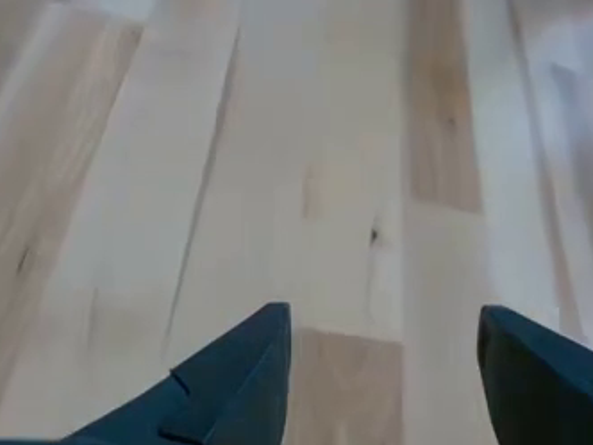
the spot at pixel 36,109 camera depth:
24.7 centimetres
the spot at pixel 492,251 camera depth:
26.4 centimetres
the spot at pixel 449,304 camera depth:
24.1 centimetres
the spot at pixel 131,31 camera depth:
28.5 centimetres
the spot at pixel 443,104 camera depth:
31.3 centimetres
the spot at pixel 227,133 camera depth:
26.4 centimetres
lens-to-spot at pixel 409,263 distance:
24.9 centimetres
